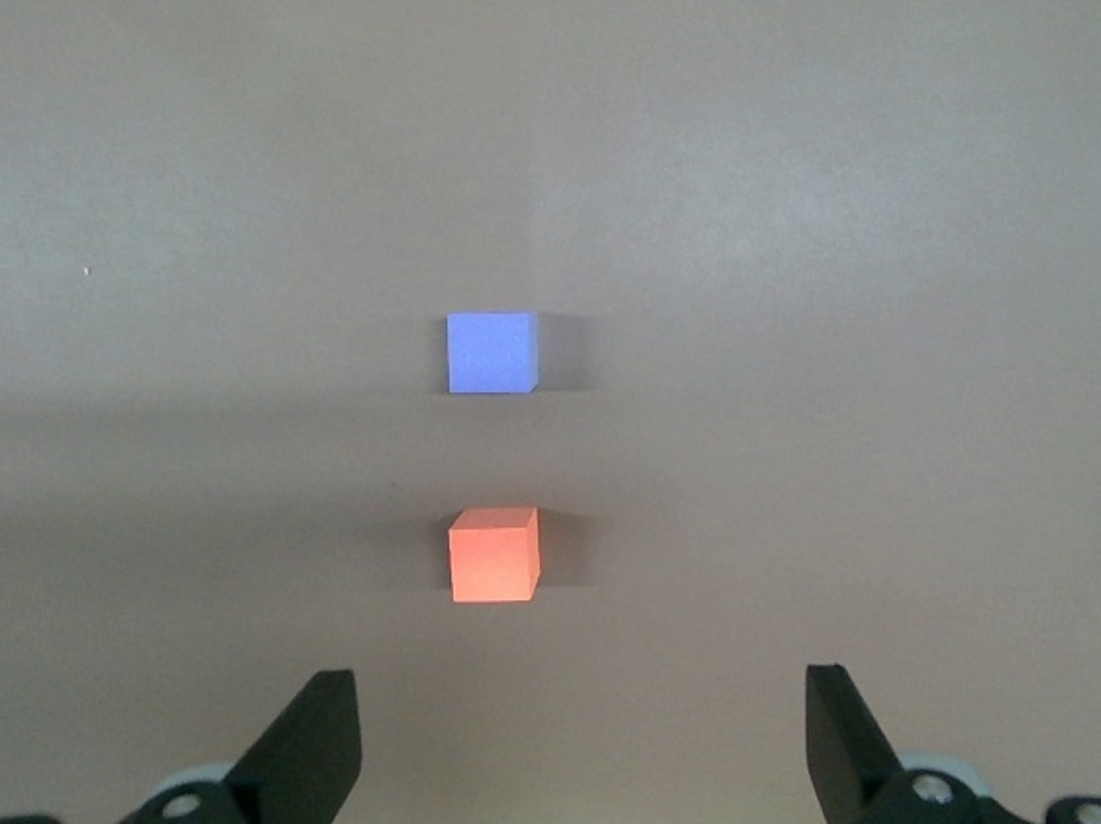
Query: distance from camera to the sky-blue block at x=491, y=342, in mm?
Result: 568 mm
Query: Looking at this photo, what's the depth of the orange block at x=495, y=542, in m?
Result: 0.596 m
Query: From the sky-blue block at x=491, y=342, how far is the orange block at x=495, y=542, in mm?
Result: 157 mm
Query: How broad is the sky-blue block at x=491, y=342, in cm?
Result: 6.6 cm
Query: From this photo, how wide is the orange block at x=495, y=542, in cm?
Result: 7.0 cm
